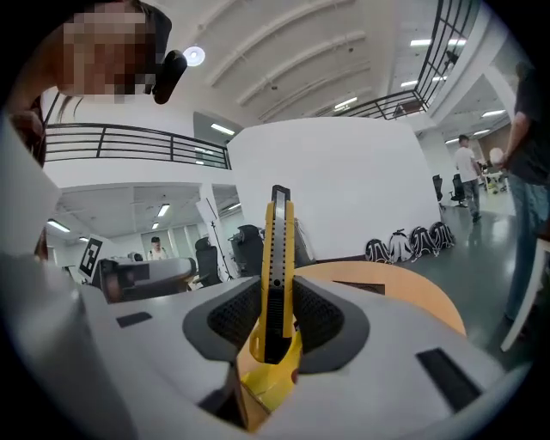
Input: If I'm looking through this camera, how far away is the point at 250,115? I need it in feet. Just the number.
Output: 17.7
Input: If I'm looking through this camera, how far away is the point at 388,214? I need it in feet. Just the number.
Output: 5.6
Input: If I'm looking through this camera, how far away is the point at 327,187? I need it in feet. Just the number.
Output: 7.4
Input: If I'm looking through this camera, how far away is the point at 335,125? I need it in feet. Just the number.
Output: 6.6
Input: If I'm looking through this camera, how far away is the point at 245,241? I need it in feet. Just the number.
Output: 4.3
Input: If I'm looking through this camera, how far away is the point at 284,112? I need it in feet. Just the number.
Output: 18.6
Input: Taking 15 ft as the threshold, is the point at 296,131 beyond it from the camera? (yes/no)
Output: No
